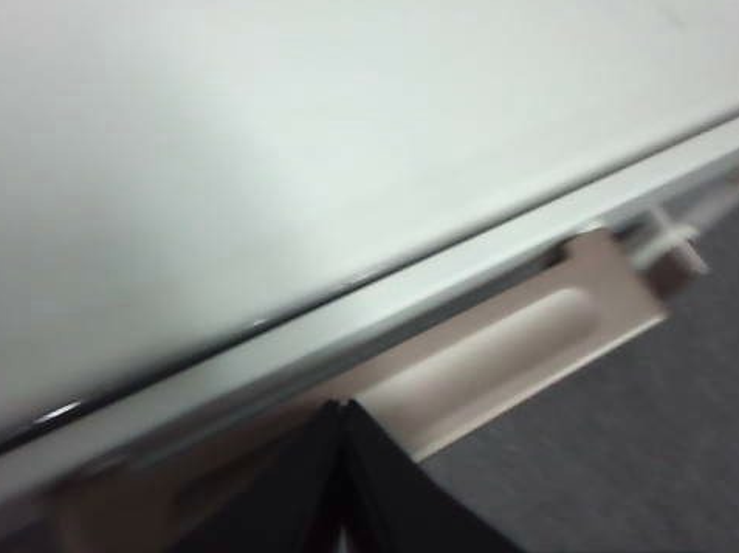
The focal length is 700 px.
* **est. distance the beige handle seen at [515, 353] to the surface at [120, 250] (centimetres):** 8.1
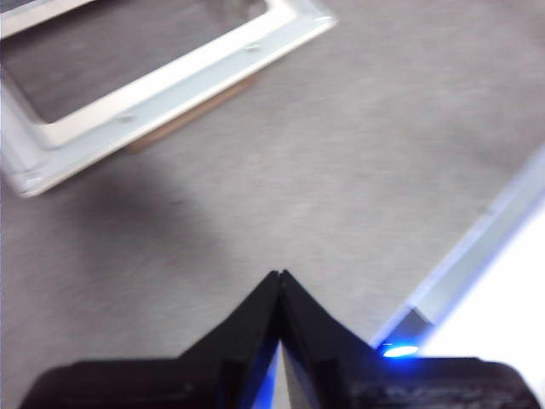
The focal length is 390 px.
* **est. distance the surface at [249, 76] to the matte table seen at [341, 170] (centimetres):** 12.6
